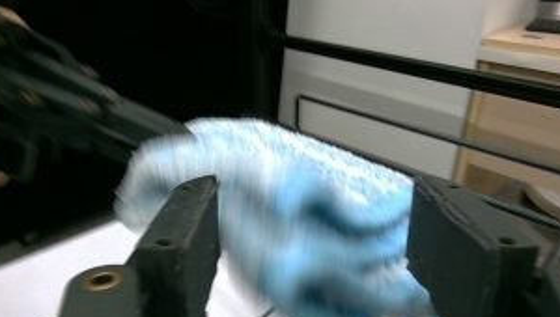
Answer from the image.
**ok so point [454, 209] and point [523, 189], which one is further away from the camera in this shot**
point [523, 189]

**What distance is point [241, 79] from the camera at? Measure in centimetres. Number only.**
163

**How far does the camera sit from point [381, 150]? Measure in centimetres. Number only.**
161

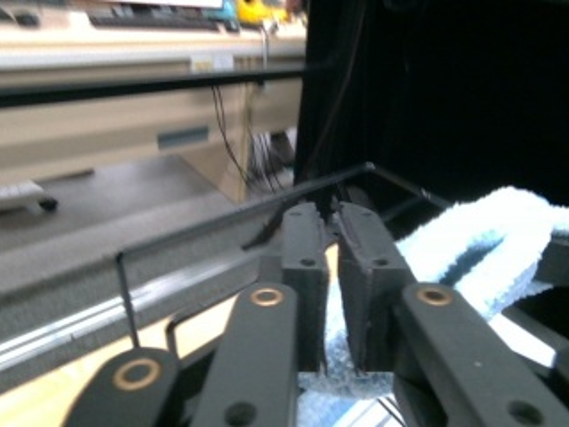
**ok so the towel at [480, 255] and point [178, 107], which one is further away from the camera in this shot**
point [178, 107]

**What distance is point [244, 335] from the camera at? Measure in centimetres. Number only.**
6

**How far does the camera sit from point [358, 130]? Measure in centimetres. Number only.**
149

